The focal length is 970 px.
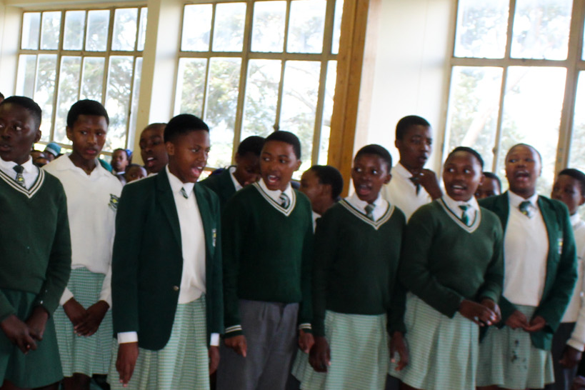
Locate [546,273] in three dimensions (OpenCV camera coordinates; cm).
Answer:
(123, 39, 510)

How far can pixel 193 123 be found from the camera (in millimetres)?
4041

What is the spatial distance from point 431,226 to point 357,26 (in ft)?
13.5

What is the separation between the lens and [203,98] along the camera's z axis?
11661 mm

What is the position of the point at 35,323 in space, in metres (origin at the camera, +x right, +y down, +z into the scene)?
(-0.97, 0.49, 3.56)

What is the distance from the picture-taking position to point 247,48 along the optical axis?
1117cm

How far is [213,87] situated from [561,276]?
23.1 feet

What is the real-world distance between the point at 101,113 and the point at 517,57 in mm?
5372

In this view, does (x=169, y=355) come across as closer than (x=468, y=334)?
Yes

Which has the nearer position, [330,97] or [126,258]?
[126,258]

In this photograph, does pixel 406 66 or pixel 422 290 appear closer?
pixel 422 290

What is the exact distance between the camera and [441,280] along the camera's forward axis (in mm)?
4696

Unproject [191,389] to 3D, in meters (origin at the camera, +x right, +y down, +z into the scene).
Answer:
(-0.42, 0.81, 4.02)

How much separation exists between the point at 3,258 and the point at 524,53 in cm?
611

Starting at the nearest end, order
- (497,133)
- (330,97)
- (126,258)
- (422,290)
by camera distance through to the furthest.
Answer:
1. (126,258)
2. (422,290)
3. (497,133)
4. (330,97)

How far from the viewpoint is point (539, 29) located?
8530 millimetres

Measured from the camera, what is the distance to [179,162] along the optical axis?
13.3ft

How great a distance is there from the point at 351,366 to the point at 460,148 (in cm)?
123

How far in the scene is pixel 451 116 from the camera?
9.13 metres

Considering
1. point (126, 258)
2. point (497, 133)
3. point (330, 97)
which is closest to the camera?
point (126, 258)

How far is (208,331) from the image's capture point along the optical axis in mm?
4107

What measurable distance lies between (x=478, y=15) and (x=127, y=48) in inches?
210

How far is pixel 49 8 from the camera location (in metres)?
14.4
